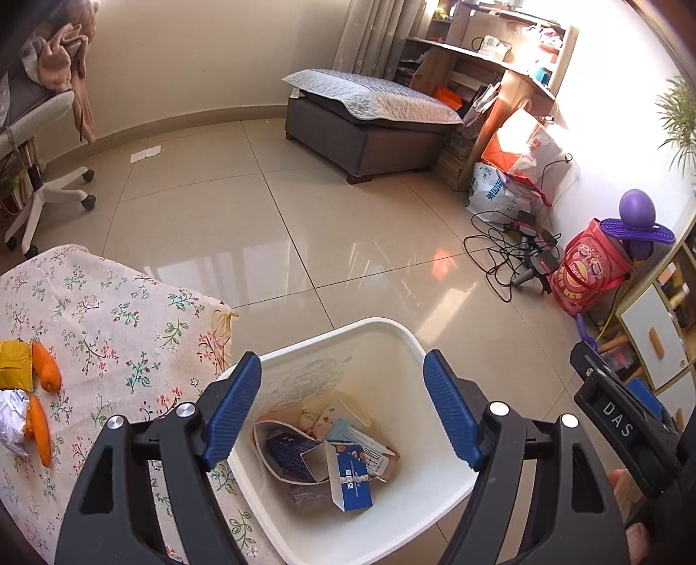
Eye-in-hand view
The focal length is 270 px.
### Looking at this photo, would you say the spot at <305, 120> is nearer to the camera than the white trash bin at <392, 333>? Write 1 for yes and 0 for no.
0

### Work out how far the grey ottoman is from the camera's viewpoint.
approx. 92.7 cm

### Please tell me the depth of the spot at <341, 255> as seen from the camera.
approx. 72.7 cm

### Can you see a paper scrap? Write 1 for yes and 0 for no.
1

### How much distance separates the camera from the spot at <286, 80>?
approx. 94.4 cm

